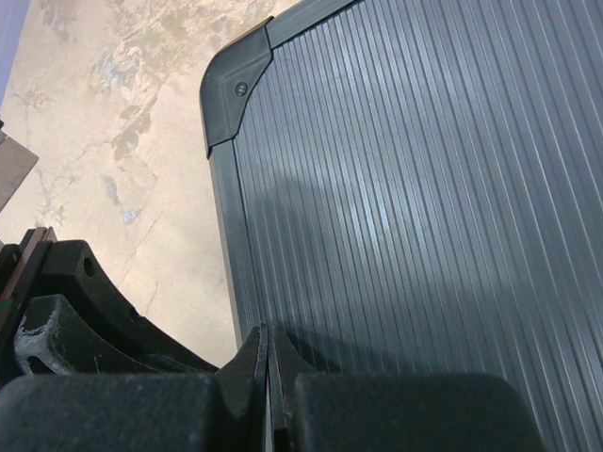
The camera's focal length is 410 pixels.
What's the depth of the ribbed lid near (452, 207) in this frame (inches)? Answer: Looks like 5.0in.
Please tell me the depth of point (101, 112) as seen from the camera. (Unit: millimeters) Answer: 392mm or so.
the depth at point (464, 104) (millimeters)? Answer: About 128mm from the camera.
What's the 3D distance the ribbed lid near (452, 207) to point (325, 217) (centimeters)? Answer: Around 4.3cm.
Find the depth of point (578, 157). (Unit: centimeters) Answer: Maybe 11.2cm.
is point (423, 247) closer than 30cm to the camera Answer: yep
